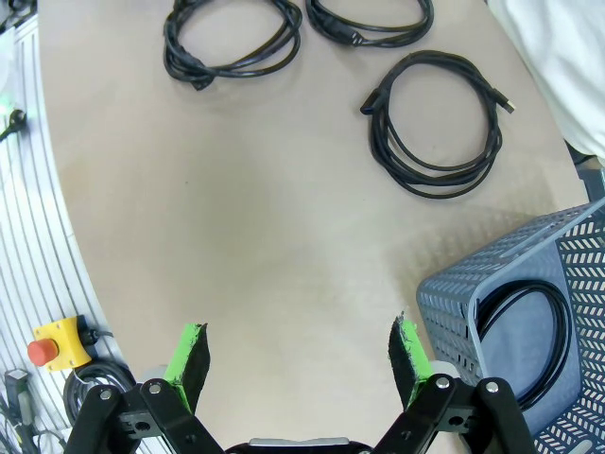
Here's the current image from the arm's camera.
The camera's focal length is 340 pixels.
From this vantage point, how far off is the surface at (49, 84)?
Looking through the camera, the surface at (49, 84) is about 0.321 meters away.
The surface at (97, 404) or the surface at (574, 105), farther from camera?
Of the surface at (97, 404) and the surface at (574, 105), the one with the larger depth is the surface at (574, 105).
Tell me if the surface at (177, 47) is beyond 0.6 meters from the camera. Write 1 for yes and 0 for no.
0
Find the depth of the surface at (454, 348).
Looking through the camera, the surface at (454, 348) is about 0.258 meters away.
How distant is the surface at (177, 47) from the surface at (97, 404)?
The direct distance between the surface at (97, 404) and the surface at (177, 47) works out to 0.353 meters.
